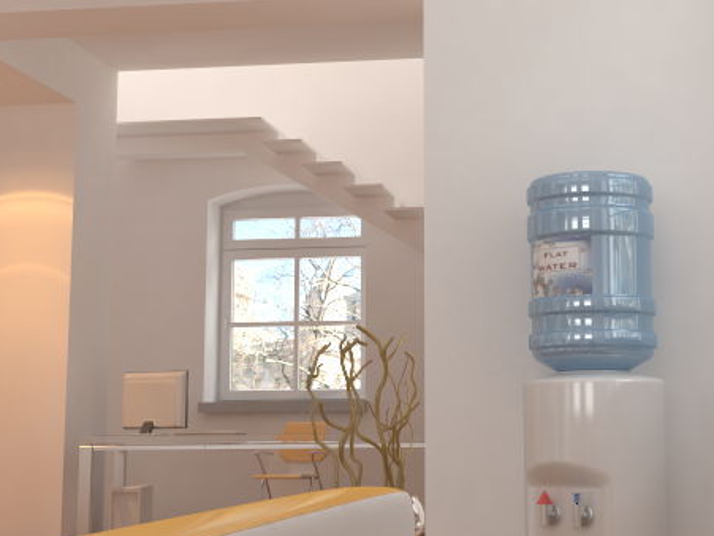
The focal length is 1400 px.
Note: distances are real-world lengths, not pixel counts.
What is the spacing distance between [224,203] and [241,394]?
158 centimetres

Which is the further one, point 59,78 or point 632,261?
point 59,78

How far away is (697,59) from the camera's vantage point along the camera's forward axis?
4378mm

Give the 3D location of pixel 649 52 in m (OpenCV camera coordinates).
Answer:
(0.94, -0.69, 4.41)

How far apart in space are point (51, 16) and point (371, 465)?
15.4 feet

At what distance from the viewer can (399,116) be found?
36.8 feet

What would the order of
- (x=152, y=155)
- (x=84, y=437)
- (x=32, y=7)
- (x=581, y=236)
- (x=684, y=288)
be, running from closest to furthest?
(x=581, y=236), (x=684, y=288), (x=32, y=7), (x=84, y=437), (x=152, y=155)

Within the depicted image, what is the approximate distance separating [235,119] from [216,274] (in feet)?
5.83

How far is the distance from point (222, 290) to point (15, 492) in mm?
2799

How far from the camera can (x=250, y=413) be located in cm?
1119

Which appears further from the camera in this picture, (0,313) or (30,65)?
(0,313)

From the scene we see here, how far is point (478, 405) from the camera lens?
4.40 m

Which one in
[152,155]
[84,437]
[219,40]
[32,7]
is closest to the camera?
[32,7]

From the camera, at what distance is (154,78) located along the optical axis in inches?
460

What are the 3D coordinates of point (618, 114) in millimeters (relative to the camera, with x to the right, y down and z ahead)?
(832, -489, 4412)

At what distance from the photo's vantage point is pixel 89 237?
9.88m

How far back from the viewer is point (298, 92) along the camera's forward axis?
1141cm

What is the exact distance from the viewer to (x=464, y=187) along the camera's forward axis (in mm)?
4491

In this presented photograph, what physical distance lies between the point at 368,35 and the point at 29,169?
248 cm

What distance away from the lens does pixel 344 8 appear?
7470mm

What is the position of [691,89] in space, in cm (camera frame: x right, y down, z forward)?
(106, -57, 437)

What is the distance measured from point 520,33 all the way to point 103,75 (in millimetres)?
6146

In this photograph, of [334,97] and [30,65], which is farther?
[334,97]
